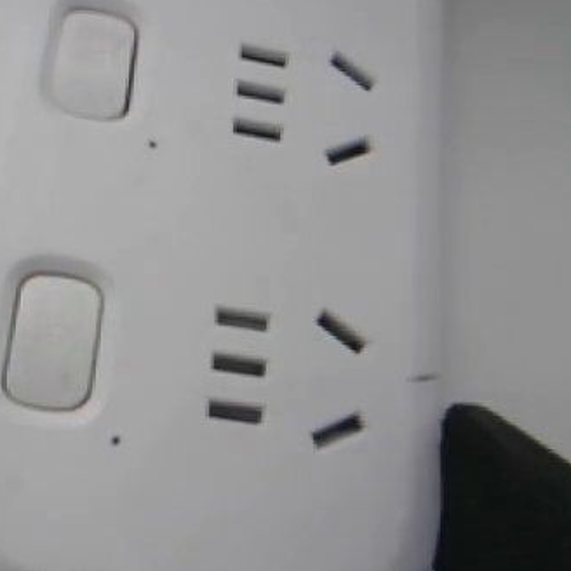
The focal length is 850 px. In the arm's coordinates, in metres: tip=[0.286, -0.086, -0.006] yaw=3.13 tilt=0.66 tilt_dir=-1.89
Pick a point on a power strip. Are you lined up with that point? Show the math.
Power strip: pixel (173, 246)
Going straight down, the gripper lands at: (181, 504)
Offset right in the picture ≈ -0.003 m
Offset up in the picture ≈ 0.034 m
Picture right, in the arm's axes = (cos(yaw), sin(yaw)) = (cos(3.13), sin(3.13)) = (-1.000, 0.012)
Picture up, in the arm's axes = (-sin(yaw), cos(yaw)) = (-0.012, -1.000)
Move = offset right × picture right + offset up × picture up = -0.003 × (-1.000, 0.012) + 0.034 × (-0.012, -1.000) = (0.003, -0.034) m
Target = tip + move = (0.286, -0.086) + (0.003, -0.034) = (0.289, -0.120) m
Length of the move = √(0.003² + (-0.034)²) = 0.034 m
Lined up (within 0.02 m)? 0.034 ≥ 0.02, so no
